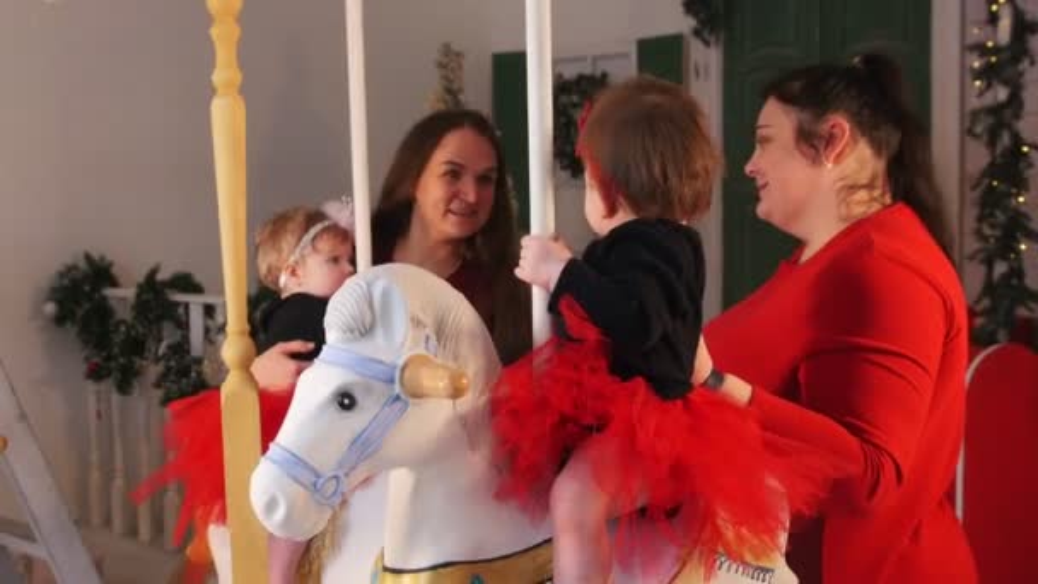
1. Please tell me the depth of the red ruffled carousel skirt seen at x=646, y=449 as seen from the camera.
178 cm
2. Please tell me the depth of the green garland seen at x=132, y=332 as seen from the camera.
452 cm
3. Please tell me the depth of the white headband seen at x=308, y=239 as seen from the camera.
256 cm
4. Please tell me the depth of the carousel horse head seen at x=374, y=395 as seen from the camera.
173 cm
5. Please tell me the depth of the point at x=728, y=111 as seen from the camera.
594 cm
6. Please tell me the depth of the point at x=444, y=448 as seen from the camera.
179 cm
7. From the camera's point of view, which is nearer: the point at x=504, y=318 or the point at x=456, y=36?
the point at x=504, y=318
